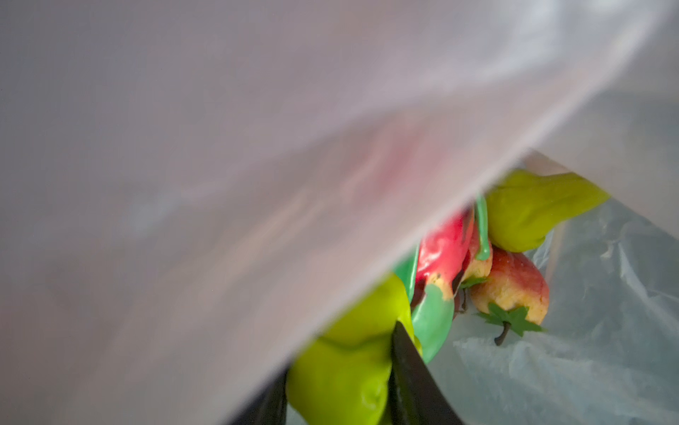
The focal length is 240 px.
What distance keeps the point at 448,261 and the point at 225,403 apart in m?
0.136

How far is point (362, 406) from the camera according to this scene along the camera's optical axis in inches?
2.77

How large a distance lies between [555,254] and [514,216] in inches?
2.14

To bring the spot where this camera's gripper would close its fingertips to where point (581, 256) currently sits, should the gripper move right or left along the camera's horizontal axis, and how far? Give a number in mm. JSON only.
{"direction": "right", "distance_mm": 199}

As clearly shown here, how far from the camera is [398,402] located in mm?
80

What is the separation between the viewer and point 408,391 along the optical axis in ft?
0.230

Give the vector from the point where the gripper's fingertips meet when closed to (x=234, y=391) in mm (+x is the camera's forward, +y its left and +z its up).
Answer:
(30, 52, -39)

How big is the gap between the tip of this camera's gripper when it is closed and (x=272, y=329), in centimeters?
6.1

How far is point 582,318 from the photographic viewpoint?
0.611 ft

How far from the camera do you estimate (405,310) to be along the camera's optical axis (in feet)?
0.276

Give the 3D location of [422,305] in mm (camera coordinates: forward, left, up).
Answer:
(131, -47, -50)

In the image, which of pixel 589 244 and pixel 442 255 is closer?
pixel 442 255

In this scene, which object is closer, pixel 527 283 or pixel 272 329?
pixel 272 329

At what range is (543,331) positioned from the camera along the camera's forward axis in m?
0.194

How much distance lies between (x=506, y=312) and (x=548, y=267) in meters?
0.056

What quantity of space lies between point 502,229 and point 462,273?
0.075m

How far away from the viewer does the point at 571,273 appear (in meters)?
0.195

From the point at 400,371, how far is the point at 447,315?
0.078m

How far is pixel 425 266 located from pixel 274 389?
93 millimetres

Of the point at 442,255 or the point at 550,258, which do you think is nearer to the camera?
the point at 442,255

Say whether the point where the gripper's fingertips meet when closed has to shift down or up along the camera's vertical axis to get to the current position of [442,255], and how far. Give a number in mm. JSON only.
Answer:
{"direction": "up", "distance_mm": 25}

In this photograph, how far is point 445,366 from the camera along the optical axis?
0.667 ft

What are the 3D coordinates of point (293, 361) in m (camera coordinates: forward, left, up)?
(0.080, 0.014, -0.048)

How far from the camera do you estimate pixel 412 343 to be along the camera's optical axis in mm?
84

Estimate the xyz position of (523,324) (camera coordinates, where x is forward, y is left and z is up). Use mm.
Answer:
(190, -150, -88)
